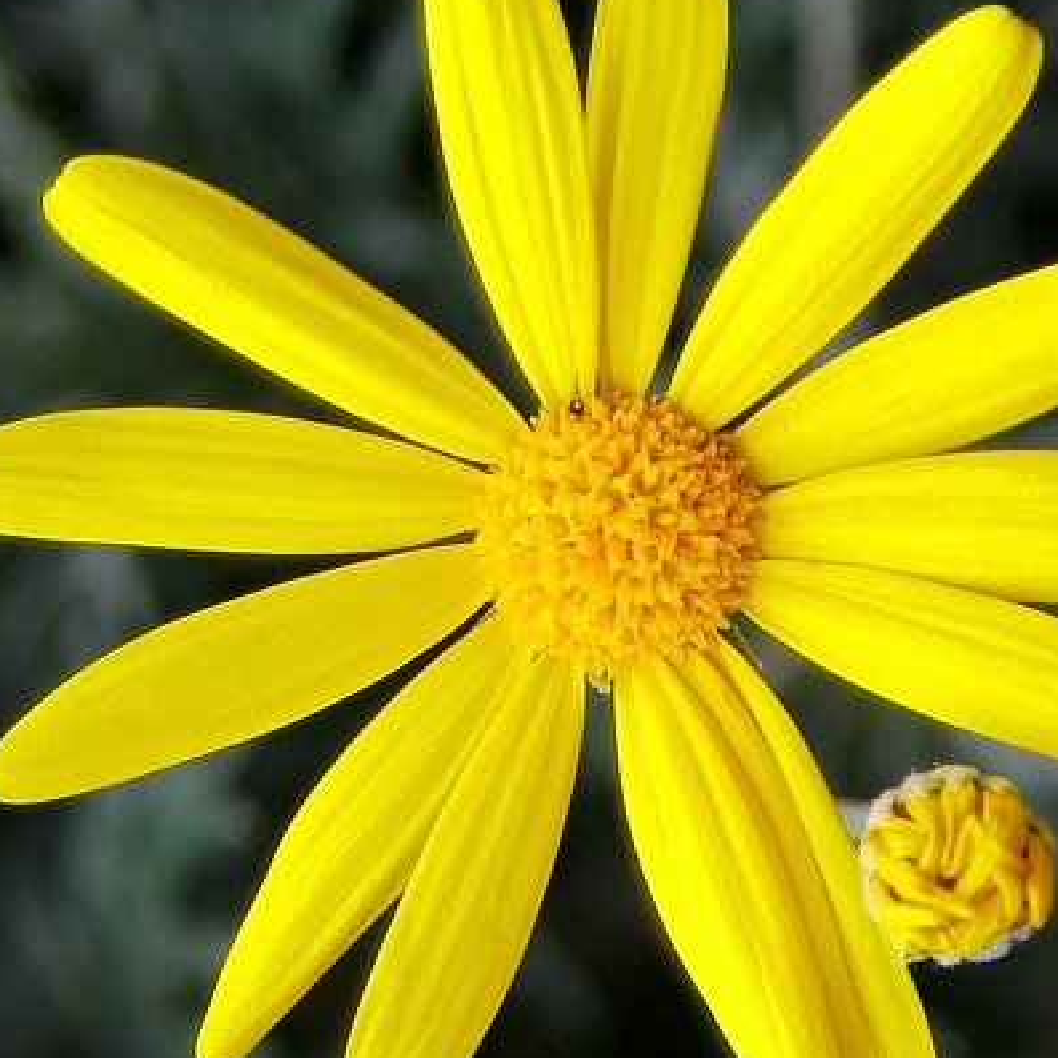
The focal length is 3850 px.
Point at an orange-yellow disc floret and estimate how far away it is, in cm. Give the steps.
Position in the image: (619, 531)
Edge pixels: (510, 627), (728, 441)
Apparent size = sqrt((728 - 510)^2 + (627 - 441)^2) = 287 px
Real size ≈ 1.4 cm
Distance = focal length * real size / apparent size = 3850 * 1.4 / 287 = 18.8 cm
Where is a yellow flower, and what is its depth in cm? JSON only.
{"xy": [619, 515], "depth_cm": 18.5}
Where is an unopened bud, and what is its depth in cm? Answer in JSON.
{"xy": [955, 867], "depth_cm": 16.8}
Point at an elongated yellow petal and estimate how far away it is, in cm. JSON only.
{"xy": [206, 481], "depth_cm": 18.2}
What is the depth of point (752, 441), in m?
0.188
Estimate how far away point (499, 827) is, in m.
0.181
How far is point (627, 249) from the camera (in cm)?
19.0
